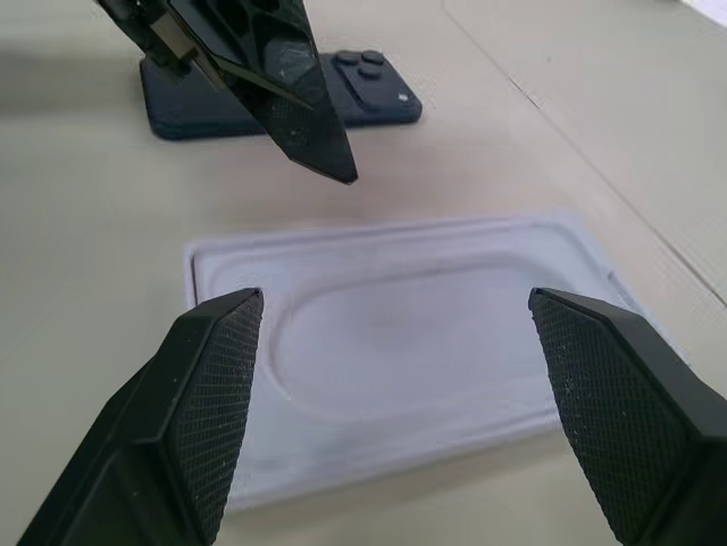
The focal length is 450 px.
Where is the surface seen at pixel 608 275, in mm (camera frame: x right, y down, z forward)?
(135, 3, 241)

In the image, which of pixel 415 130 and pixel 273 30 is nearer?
pixel 273 30

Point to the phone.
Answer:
(216, 112)

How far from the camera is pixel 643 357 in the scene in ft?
0.216

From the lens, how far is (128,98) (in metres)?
0.268

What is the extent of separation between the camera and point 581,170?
30.7 centimetres

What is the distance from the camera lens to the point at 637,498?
64 millimetres

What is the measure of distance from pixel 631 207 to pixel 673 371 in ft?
0.881

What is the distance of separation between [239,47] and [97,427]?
10.6 centimetres

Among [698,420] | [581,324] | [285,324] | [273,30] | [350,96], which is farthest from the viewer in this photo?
[350,96]

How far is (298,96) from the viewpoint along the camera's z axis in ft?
0.431

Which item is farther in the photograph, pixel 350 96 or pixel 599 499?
pixel 350 96

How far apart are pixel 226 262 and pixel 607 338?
0.154m

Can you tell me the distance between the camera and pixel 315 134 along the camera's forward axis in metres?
0.146

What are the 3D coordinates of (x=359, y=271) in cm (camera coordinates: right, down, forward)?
(0.1, 0.0, 20.1)

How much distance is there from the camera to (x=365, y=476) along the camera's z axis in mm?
152

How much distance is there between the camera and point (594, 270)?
24.2 centimetres
